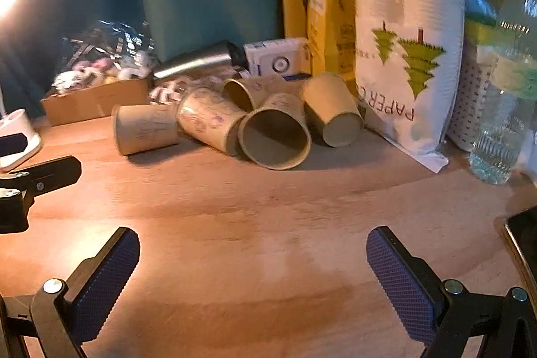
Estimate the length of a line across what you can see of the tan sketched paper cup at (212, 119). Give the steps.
Physical size ~ 6.1 cm
Endpoints: (202, 141), (224, 97)
Apparent size = sqrt((224 - 202)**2 + (141 - 97)**2) = 49 px
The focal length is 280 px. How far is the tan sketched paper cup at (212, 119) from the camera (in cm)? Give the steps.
Depth = focal length * physical size / apparent size = 280 * 6.1 / 49 = 34.9 cm
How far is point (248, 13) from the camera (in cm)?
47.1
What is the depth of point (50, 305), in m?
0.053
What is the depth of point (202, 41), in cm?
49.7
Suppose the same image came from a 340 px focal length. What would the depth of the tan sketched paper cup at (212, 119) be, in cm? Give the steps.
Depth = focal length * physical size / apparent size = 340 * 6.1 / 49 = 42.3 cm
